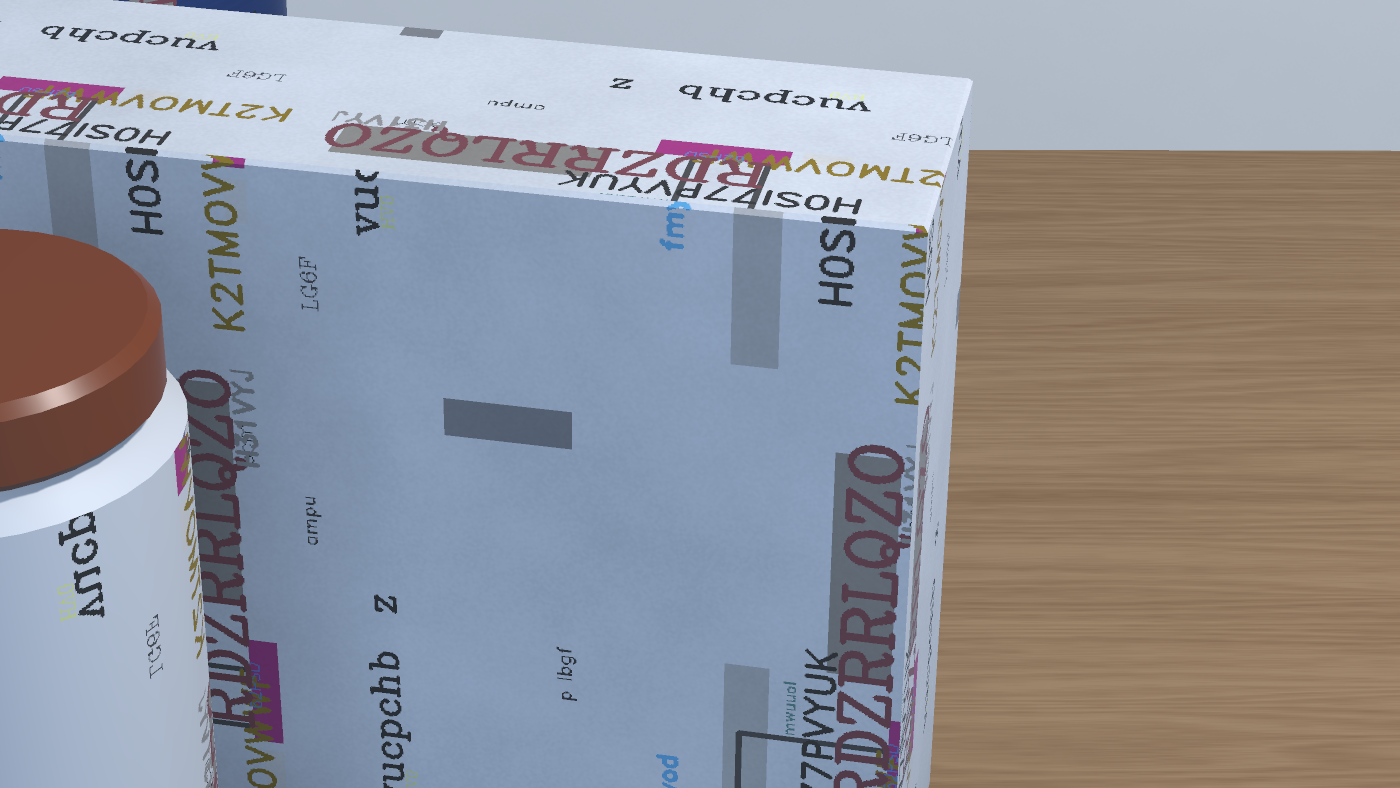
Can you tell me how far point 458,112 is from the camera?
523mm

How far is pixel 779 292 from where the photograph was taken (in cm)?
49.8

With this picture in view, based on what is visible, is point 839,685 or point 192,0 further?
point 192,0

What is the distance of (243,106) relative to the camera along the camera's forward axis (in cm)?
52.4

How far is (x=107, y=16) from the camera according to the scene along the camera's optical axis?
1.829 feet

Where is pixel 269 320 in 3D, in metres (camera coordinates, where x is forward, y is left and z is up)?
(0.520, 0.073, 0.013)

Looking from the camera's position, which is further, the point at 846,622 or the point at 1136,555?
the point at 1136,555

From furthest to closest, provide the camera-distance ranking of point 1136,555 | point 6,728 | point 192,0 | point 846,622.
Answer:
1. point 1136,555
2. point 192,0
3. point 846,622
4. point 6,728

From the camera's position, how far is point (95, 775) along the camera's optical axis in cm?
48.4

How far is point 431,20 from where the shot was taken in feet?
3.293

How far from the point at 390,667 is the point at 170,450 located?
8.8cm

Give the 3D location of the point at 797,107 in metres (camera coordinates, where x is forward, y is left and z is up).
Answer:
(0.526, -0.017, 0.049)

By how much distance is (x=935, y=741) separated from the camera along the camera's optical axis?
2.064 ft

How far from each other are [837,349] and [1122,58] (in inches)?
21.20

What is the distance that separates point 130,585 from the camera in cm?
47.4

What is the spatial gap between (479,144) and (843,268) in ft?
0.218

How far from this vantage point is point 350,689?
1.822 feet

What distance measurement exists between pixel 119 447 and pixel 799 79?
5.56 inches

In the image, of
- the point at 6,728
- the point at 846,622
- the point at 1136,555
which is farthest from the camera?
the point at 1136,555

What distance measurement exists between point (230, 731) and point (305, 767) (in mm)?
15

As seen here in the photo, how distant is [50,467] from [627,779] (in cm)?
14.0

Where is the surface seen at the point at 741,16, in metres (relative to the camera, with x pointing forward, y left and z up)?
(1.005, -0.014, 0.124)

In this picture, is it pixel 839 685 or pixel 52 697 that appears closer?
pixel 52 697
